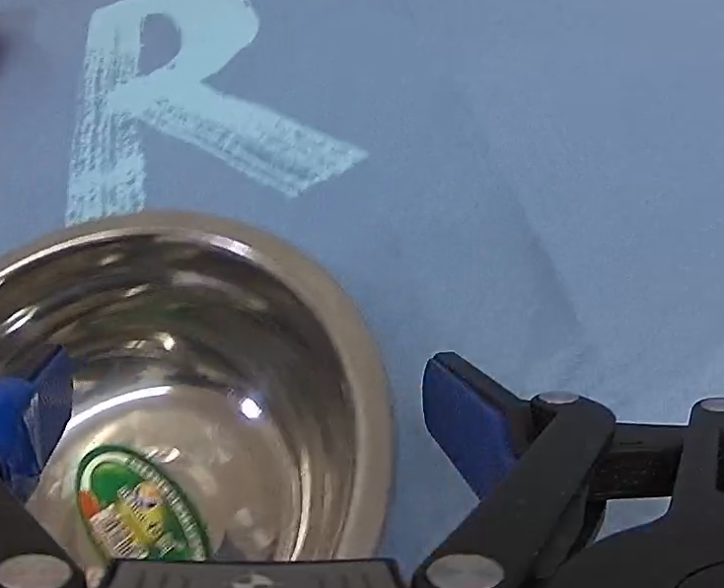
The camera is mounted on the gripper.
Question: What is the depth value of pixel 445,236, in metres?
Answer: Approximately 0.229 m.

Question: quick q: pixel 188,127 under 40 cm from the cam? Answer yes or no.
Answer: Yes.

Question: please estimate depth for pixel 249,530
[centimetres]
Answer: Approximately 18.1 cm.

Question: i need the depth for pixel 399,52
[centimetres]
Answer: Approximately 29.4 cm.

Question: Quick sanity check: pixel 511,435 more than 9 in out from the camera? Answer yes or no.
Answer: No.

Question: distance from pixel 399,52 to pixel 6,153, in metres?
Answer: Approximately 0.187 m.

